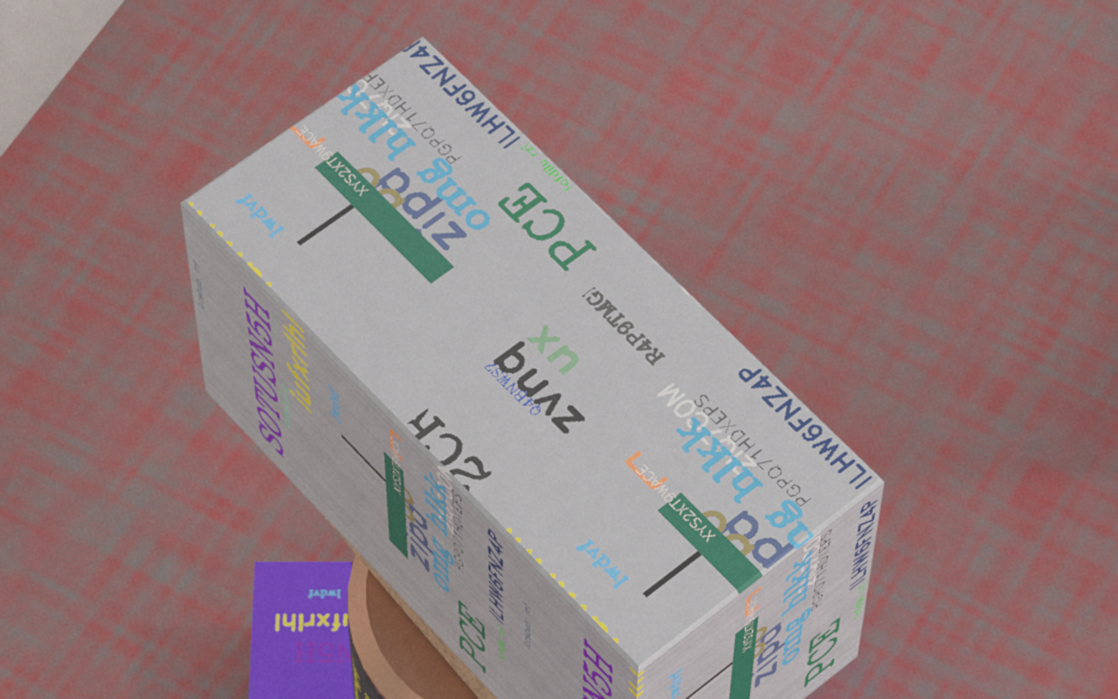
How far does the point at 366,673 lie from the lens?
84.0cm

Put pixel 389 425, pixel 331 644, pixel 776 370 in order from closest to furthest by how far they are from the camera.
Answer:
pixel 389 425, pixel 331 644, pixel 776 370

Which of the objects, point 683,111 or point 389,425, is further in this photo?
point 683,111

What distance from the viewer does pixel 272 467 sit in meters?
1.112

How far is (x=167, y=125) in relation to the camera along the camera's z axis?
3.847ft

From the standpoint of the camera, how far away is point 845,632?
0.795m

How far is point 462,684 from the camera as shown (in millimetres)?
834

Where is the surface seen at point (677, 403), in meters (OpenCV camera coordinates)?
(0.022, 0.010, 0.757)

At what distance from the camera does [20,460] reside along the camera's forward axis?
3.652ft

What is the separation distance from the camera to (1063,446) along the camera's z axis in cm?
111.8

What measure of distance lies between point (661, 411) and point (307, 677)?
1.008ft

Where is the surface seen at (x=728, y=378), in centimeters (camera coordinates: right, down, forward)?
(3.2, 0.6, 76.0)

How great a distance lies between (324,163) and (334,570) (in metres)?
0.290

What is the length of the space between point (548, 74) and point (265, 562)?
200 mm

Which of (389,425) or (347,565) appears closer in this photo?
(389,425)

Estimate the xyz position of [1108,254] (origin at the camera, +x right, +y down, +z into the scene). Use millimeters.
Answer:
(159, -27, 1151)

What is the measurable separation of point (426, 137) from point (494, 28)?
407 millimetres

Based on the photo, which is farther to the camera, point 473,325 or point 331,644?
point 331,644

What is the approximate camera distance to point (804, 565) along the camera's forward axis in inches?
29.57

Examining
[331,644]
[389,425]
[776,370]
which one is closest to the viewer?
[389,425]

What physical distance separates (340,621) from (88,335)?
0.136 m

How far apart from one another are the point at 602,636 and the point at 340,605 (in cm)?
32.8

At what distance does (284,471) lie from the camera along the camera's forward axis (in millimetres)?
831
